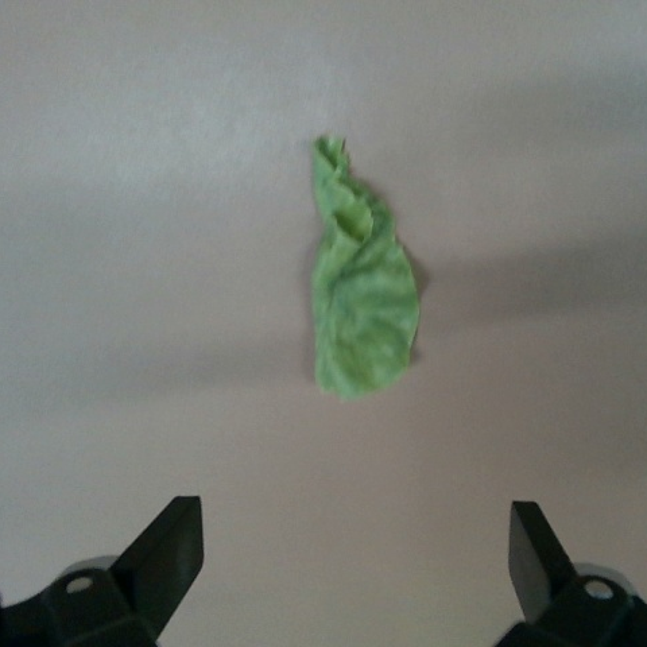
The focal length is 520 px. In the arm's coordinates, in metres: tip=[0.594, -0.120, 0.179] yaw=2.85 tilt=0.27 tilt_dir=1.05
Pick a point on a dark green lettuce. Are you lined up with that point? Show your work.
Dark green lettuce: pixel (359, 299)
Going straight down, the gripper lands at: (389, 334)
Gap right in the picture ~ -0.018 m
Gap up in the picture ~ 0.022 m
Picture right, in the arm's axes = (cos(yaw), sin(yaw)) = (cos(2.85), sin(2.85)) = (-0.958, 0.287)
Picture up, in the arm's axes = (-sin(yaw), cos(yaw)) = (-0.287, -0.958)
Move = gap right * picture right + gap up * picture up = -0.018 * (-0.958, 0.287) + 0.022 * (-0.287, -0.958) = (0.011, -0.026) m
Goal = tip + move = (0.594, -0.120) + (0.011, -0.026) = (0.605, -0.146) m
Distance to move = sqrt(0.011**2 + (-0.026)**2) = 0.028 m
Lined up (within 0.02 m)? 0.028 >= 0.02, so no
